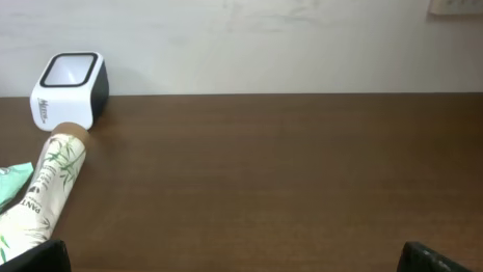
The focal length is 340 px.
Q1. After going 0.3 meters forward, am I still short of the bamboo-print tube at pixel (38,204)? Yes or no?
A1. no

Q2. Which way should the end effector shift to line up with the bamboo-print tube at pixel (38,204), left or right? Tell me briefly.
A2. My answer: left.

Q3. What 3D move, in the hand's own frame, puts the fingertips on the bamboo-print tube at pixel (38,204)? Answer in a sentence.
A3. It's 0.181 meters to the left, 0.117 meters down and 0.184 meters forward in the gripper's frame.

